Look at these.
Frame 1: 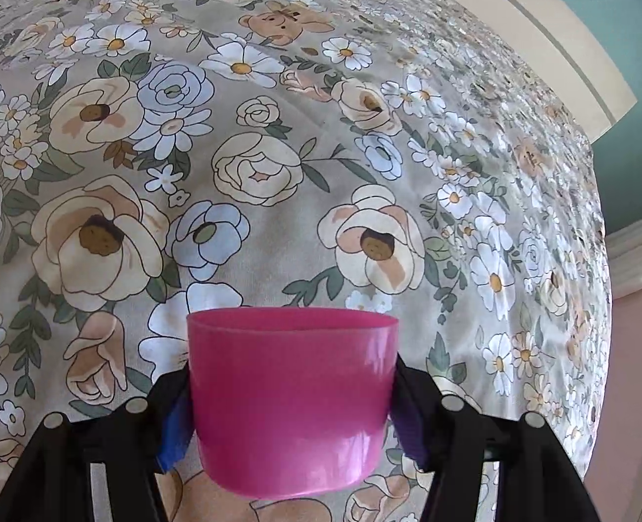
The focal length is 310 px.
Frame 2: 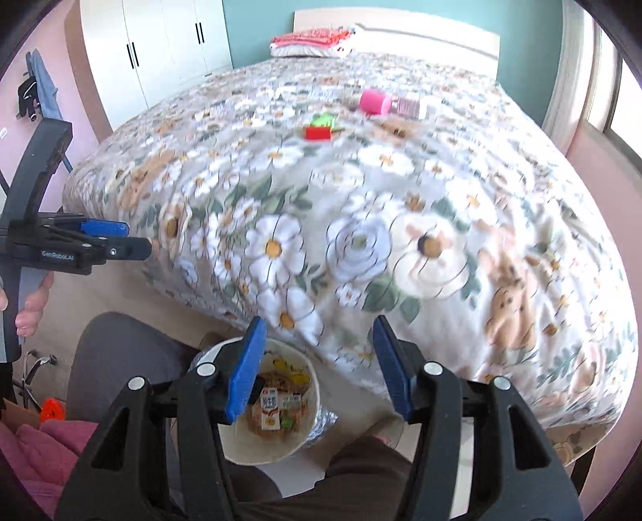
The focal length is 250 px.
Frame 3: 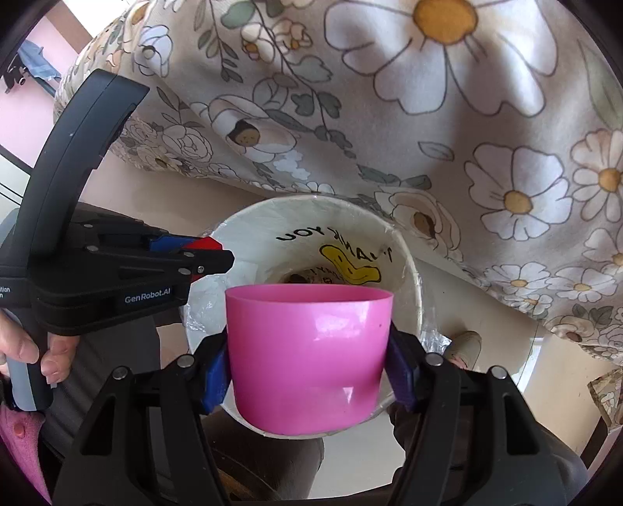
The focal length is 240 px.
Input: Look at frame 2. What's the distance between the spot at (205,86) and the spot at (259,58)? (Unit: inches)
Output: About 61.8 in
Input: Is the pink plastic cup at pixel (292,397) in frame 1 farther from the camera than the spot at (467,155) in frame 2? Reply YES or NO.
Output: NO
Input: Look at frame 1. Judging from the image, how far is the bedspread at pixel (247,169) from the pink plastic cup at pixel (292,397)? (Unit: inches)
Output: About 6.7 in
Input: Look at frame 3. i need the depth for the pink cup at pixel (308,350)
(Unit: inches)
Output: About 2.6 in
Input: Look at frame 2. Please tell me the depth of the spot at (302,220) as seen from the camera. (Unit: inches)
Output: About 10.0 in
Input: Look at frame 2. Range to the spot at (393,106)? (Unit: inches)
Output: About 18.5 in
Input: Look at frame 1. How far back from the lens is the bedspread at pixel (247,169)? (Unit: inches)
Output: About 7.9 in
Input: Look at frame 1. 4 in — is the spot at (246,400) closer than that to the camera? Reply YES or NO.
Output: YES
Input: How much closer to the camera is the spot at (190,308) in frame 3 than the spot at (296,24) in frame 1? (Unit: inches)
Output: 2.9 in
